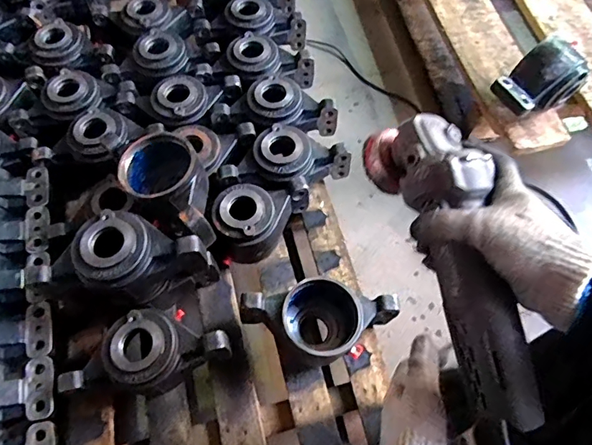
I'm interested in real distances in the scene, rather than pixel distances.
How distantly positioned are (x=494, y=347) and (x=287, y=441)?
0.48 metres

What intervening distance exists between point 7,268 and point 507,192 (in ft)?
2.32

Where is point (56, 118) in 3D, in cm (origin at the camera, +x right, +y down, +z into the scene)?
(-42.9, -18.7, 81.0)

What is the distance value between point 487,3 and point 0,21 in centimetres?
100.8

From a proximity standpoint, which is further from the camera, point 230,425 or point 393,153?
point 230,425

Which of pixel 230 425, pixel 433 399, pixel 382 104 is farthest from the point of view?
pixel 382 104

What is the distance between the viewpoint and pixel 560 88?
2.598ft

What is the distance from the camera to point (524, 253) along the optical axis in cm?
33.2

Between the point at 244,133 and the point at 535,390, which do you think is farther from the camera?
the point at 244,133

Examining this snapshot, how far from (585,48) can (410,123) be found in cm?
74.4

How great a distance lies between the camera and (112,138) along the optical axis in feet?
2.25

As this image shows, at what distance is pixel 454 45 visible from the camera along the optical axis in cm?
94.1

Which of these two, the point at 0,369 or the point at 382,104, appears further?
the point at 382,104

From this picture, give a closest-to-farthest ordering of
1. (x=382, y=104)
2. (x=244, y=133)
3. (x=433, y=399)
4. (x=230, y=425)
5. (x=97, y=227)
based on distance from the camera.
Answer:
(x=433, y=399)
(x=97, y=227)
(x=230, y=425)
(x=244, y=133)
(x=382, y=104)

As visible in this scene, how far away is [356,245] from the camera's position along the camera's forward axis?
0.88 m

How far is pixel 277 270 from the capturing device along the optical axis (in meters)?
0.76

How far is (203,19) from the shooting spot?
899 mm

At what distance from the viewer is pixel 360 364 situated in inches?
26.96

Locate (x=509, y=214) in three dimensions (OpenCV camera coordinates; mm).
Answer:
(165, -6, 349)

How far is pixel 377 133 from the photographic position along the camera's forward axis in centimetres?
97.2

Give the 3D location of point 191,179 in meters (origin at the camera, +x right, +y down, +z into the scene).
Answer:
(-0.149, -0.061, 0.640)

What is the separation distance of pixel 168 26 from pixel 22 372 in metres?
0.67

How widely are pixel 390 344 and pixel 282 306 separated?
10.05 inches
